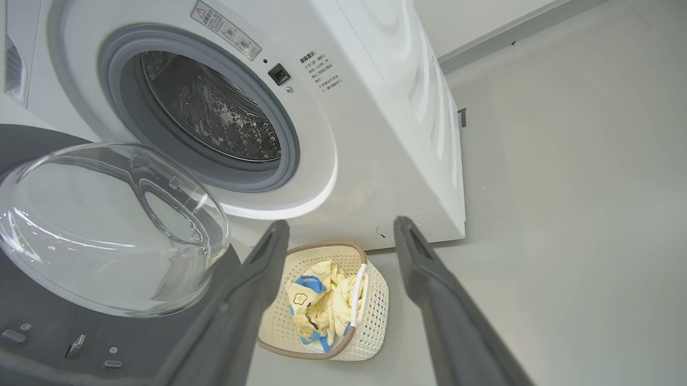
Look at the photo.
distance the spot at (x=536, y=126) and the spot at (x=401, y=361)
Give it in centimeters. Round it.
59 cm
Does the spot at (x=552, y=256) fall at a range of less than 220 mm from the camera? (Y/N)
N
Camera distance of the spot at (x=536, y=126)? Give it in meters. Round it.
0.61 m
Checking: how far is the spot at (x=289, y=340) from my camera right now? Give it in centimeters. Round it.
59 cm
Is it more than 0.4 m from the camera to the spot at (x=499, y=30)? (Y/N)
Y
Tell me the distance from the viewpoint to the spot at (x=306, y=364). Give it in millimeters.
604 mm
